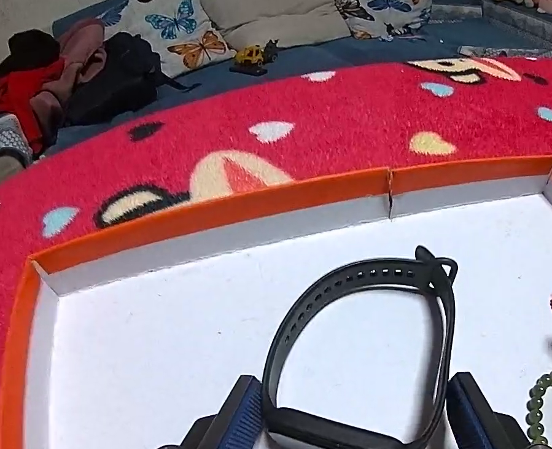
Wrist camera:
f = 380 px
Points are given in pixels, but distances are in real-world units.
The direct distance between point [450, 112] and point [283, 93] works out to 14.1 centimeters.
The distance from the camera to point [283, 93] exceeds that to point [508, 271] by 16.1 centimeters.
The straight-line distance between point [508, 271] and point [425, 370] is 7.2 centimeters.
The depth of point [425, 370] is 12.8 centimeters.
For point [259, 183] versus point [246, 79], the deeper object is point [246, 79].
The distance separating point [246, 79] and point [213, 158] is roughly 106.2 centimeters.
The camera sees point [213, 158] at a depth of 25.2 centimeters.
From where the picture was taken, point [450, 112] is about 27.6 centimeters away.
